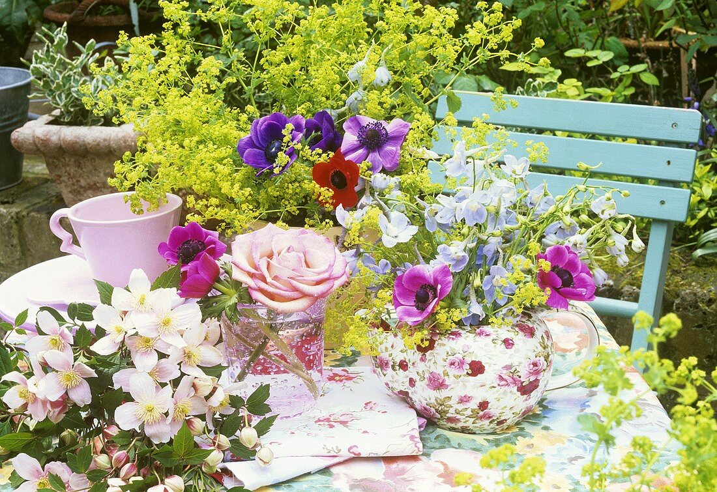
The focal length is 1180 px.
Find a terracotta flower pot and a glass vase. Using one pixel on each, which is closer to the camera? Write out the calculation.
Terracotta flower pot: at (76, 154), depth: about 226.1 cm
Glass vase: at (278, 354), depth: about 120.3 cm
Depths: 120.3 < 226.1
Answer: glass vase
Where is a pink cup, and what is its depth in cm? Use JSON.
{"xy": [117, 236], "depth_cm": 130.0}
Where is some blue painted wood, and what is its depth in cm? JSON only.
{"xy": [582, 116], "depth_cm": 169.8}
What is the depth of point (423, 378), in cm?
116.4
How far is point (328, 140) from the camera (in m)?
1.263
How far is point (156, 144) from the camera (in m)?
1.290
